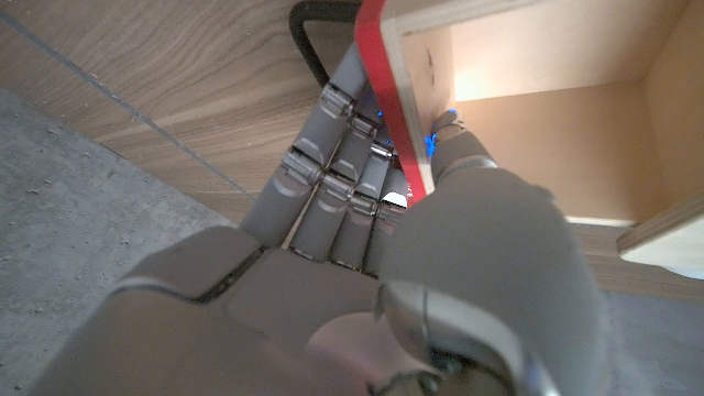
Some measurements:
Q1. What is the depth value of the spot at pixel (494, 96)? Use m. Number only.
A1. 0.164

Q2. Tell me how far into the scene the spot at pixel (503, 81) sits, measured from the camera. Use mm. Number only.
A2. 155

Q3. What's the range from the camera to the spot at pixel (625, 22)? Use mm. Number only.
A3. 121

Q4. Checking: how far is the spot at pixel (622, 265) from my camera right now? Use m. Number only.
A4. 0.362

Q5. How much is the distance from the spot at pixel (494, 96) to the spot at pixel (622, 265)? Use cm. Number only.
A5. 39.0

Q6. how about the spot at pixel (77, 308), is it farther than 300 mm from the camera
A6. yep

